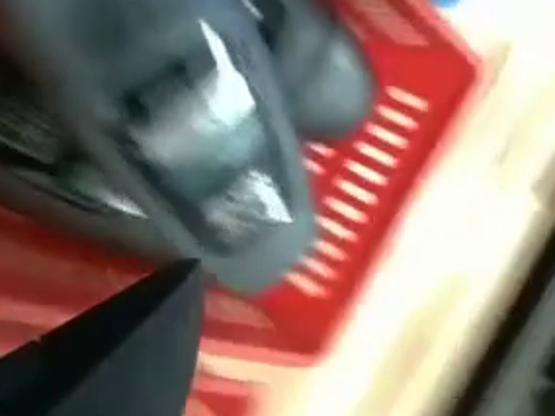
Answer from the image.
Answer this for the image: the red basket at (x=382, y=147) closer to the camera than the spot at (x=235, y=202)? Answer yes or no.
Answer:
no
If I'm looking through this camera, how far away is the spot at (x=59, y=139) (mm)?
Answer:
Approximately 152mm.
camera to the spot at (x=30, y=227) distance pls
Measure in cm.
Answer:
17cm or so.
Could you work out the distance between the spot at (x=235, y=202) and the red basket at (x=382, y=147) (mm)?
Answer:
78mm or so.
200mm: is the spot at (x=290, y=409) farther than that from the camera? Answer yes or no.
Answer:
yes
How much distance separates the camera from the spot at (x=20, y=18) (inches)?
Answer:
The spot at (x=20, y=18) sits about 5in away.
